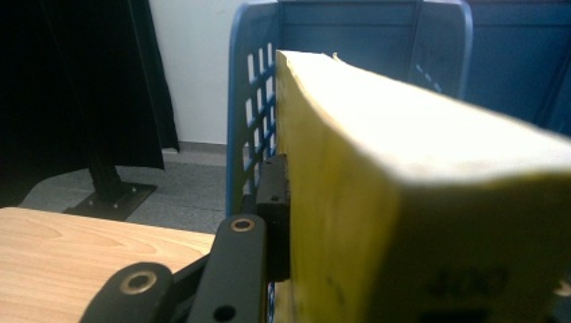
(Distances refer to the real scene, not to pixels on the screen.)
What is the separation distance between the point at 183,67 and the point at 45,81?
65.9cm

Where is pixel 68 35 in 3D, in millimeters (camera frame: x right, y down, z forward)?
(-843, -488, 1128)

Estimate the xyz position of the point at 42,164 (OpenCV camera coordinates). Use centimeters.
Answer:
(-108.2, 1.7, 129.5)

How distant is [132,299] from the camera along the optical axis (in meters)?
0.057

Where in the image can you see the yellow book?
(404, 202)

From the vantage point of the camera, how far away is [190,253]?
363mm

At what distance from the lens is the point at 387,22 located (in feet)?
0.566

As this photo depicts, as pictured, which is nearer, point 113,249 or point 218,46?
point 113,249

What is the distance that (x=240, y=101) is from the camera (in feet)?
0.403

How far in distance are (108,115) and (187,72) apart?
532mm

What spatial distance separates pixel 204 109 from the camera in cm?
175.8

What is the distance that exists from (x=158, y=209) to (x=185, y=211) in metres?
0.142

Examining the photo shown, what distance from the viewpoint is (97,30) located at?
3.716 ft

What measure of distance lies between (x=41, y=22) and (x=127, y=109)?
409 millimetres

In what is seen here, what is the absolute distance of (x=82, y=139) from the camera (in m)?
1.295

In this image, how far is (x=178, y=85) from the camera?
1.727 meters

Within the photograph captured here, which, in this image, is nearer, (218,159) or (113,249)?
(113,249)

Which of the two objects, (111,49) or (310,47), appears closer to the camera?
(310,47)
